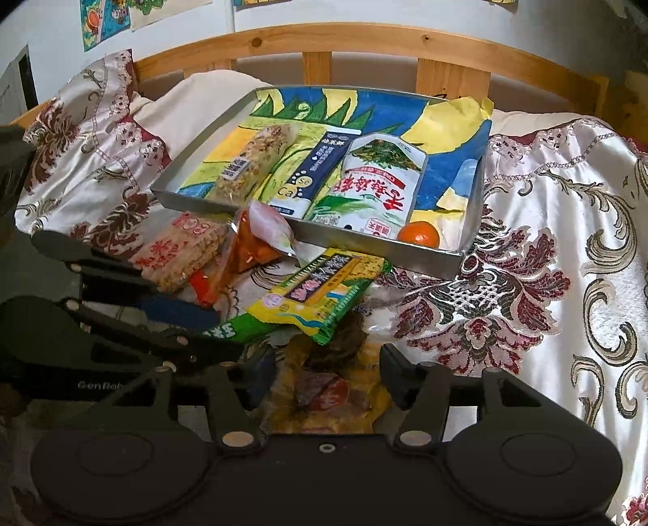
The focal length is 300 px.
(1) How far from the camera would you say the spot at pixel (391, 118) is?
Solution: 35.1 centimetres.
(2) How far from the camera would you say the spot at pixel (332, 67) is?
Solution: 41.8 centimetres.
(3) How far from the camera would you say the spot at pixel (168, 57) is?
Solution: 43.4 centimetres.
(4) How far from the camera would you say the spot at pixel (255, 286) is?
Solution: 23.3 centimetres.
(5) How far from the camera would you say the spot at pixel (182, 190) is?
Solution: 34.8 centimetres.
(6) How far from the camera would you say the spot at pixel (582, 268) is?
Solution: 18.2 centimetres.
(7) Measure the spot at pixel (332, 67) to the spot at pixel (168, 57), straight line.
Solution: 35.4 centimetres.
